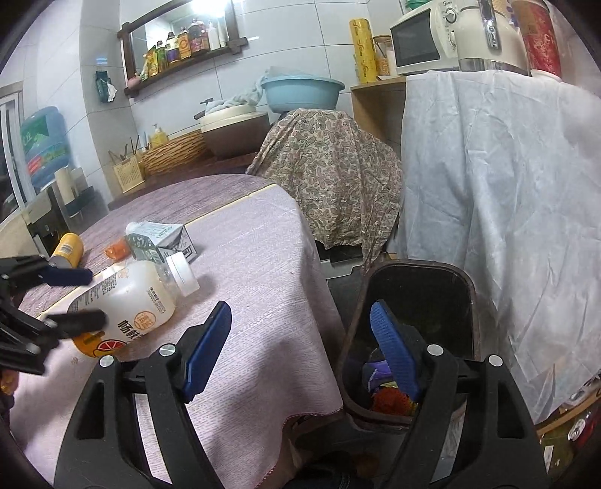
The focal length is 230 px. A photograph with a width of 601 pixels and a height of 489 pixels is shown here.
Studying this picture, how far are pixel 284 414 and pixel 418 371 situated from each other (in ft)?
0.437

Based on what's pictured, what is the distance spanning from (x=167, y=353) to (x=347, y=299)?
102.6cm

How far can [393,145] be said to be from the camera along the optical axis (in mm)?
1054

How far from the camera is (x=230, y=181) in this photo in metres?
0.486

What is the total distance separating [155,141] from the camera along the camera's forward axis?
1.016m

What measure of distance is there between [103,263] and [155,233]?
0.203m

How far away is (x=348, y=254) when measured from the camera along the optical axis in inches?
42.71

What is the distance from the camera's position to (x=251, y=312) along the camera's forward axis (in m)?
0.179

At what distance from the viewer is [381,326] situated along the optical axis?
9.8cm

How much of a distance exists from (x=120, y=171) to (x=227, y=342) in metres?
1.156

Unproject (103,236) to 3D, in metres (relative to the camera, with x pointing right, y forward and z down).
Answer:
(-0.487, 0.412, -0.016)

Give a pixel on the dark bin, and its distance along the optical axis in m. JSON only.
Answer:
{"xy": [471, 301], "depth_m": 0.298}

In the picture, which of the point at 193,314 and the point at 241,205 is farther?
the point at 241,205

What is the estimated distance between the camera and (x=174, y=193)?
0.521 meters

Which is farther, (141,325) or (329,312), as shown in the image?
(329,312)

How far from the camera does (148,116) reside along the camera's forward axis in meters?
0.981

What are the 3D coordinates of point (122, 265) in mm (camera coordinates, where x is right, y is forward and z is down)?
(-275, 277, 36)

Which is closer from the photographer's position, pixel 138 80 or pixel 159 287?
pixel 159 287
